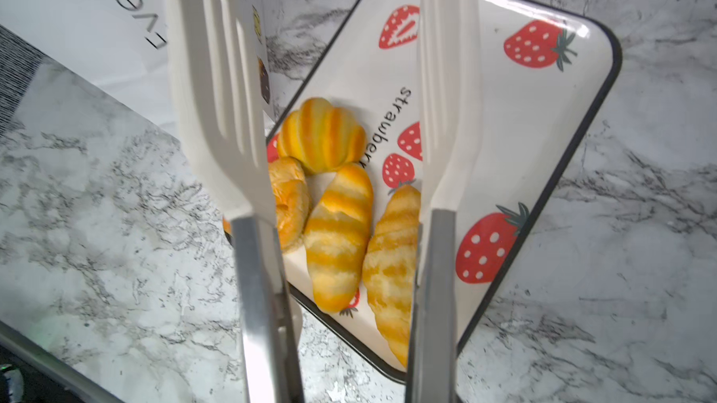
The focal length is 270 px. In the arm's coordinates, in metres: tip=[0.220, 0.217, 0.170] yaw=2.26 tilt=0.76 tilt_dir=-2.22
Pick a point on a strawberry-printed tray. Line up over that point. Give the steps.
Strawberry-printed tray: pixel (550, 55)
Going straight down, the gripper lands at: (388, 336)
Error right in the picture ≈ 0.164 m
Error up in the picture ≈ 0.242 m
Picture right, in the arm's axes = (cos(yaw), sin(yaw)) = (cos(2.26), sin(2.26)) = (-0.636, 0.772)
Picture up, in the arm's axes = (-sin(yaw), cos(yaw)) = (-0.772, -0.636)
Move = error right × picture right + error up × picture up = 0.164 × (-0.636, 0.772) + 0.242 × (-0.772, -0.636) = (-0.291, -0.027) m
New position = tip + move = (0.220, 0.217) + (-0.291, -0.027) = (-0.071, 0.190) m
Distance to move = √((-0.291)² + (-0.027)²) = 0.292 m
Lined up to begin with (within 0.02 m)? 0.292 ≥ 0.02, so no
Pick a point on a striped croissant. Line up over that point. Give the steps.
Striped croissant: pixel (323, 136)
Going straight down, the gripper lands at: (388, 336)
Error right in the picture ≈ -0.054 m
Error up in the picture ≈ 0.164 m
Picture right, in the arm's axes = (cos(yaw), sin(yaw)) = (cos(2.26), sin(2.26)) = (-0.636, 0.772)
Picture up, in the arm's axes = (-sin(yaw), cos(yaw)) = (-0.772, -0.636)
Move = error right × picture right + error up × picture up = -0.054 × (-0.636, 0.772) + 0.164 × (-0.772, -0.636) = (-0.092, -0.146) m
New position = tip + move = (0.220, 0.217) + (-0.092, -0.146) = (0.128, 0.071) m
Distance to move = √((-0.092)² + (-0.146)²) = 0.173 m
Lined up to begin with (within 0.02 m)? 0.173 ≥ 0.02, so no
